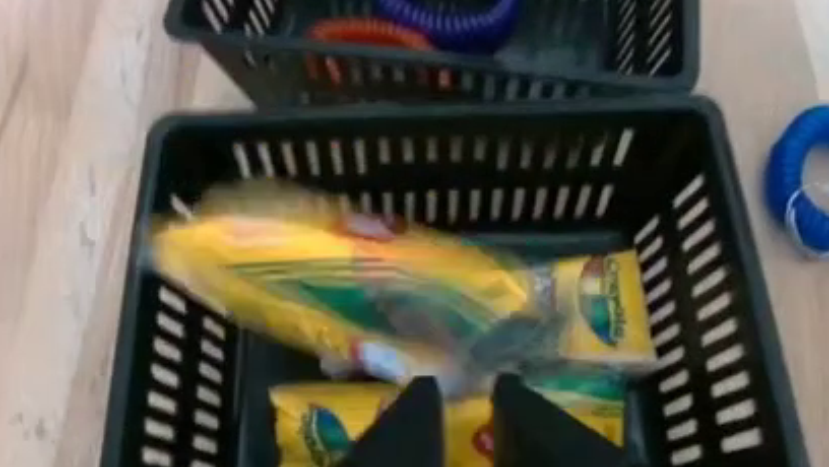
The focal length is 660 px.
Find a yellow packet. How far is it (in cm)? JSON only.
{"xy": [606, 338], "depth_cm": 18.5}
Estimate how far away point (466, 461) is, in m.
0.17
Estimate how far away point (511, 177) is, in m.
0.20
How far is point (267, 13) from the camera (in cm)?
24.9
